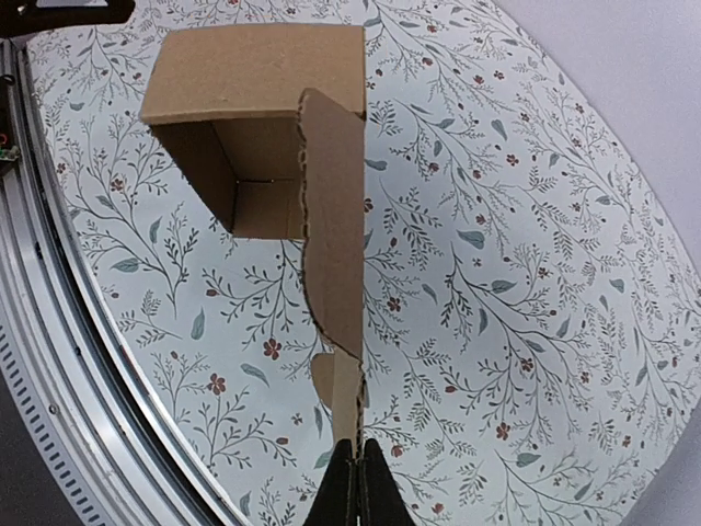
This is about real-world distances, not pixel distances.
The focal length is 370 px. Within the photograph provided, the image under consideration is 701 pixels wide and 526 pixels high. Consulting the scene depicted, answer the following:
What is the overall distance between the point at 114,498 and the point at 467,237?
46.1 centimetres

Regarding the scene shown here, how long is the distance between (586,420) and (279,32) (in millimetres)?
475

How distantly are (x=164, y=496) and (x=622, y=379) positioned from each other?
0.540 meters

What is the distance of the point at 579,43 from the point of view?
434 millimetres

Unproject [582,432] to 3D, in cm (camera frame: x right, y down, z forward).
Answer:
(27.2, 20.2, 35.2)

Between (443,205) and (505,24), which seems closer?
(443,205)

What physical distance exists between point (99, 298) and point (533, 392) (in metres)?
0.467

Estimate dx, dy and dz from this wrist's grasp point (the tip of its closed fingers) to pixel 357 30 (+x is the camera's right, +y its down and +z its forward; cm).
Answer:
(0.1, -15.1, 4.5)

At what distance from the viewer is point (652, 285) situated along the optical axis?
1.360 ft

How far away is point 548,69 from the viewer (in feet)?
1.577

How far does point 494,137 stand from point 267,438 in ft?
1.386

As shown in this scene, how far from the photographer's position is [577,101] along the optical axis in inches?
18.65

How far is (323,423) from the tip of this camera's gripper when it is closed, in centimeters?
24.9

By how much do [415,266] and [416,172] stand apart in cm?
10.6

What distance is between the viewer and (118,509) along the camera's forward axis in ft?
0.874

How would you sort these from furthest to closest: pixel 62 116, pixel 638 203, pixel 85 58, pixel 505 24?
1. pixel 505 24
2. pixel 638 203
3. pixel 85 58
4. pixel 62 116

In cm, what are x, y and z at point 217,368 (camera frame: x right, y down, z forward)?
(-12.5, 10.0, 32.1)

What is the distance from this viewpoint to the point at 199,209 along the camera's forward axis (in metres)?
0.354

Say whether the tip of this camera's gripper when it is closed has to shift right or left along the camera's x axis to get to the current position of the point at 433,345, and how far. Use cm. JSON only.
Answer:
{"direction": "right", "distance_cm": 7.8}

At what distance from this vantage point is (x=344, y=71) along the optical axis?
13.3 cm

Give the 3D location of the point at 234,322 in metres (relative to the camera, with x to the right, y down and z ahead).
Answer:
(-0.109, 0.058, 0.334)

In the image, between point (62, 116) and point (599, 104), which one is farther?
point (599, 104)

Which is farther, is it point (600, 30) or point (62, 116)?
point (600, 30)

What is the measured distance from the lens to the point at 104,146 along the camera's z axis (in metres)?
0.355

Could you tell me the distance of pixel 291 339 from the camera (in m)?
0.338

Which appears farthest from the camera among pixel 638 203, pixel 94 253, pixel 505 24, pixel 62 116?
pixel 505 24

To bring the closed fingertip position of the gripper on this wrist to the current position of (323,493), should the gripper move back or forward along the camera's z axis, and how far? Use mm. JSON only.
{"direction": "back", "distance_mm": 27}
